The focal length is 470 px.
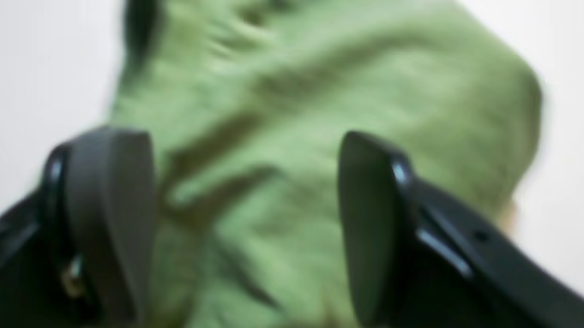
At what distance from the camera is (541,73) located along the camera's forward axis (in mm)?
262

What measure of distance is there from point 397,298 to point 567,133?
20.1 centimetres

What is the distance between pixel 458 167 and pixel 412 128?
0.019 metres

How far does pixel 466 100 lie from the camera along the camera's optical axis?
0.159 meters

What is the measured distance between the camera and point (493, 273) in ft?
0.222

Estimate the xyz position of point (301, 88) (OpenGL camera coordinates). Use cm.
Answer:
(0.3, 2.5, -16.1)

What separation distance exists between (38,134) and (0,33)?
0.081 metres

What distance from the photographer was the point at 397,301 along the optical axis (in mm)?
87

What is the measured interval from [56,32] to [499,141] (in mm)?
250

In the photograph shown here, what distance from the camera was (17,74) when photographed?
0.264 metres

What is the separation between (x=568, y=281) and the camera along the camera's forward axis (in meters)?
0.215

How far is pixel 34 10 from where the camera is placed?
28.5cm

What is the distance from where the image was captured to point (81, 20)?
281 millimetres

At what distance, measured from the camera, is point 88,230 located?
0.076m

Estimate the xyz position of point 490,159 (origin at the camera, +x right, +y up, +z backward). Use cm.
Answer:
(6.4, 0.1, -16.1)

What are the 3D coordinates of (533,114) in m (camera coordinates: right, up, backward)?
(0.082, 0.017, -0.172)

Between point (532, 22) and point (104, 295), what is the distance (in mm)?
273
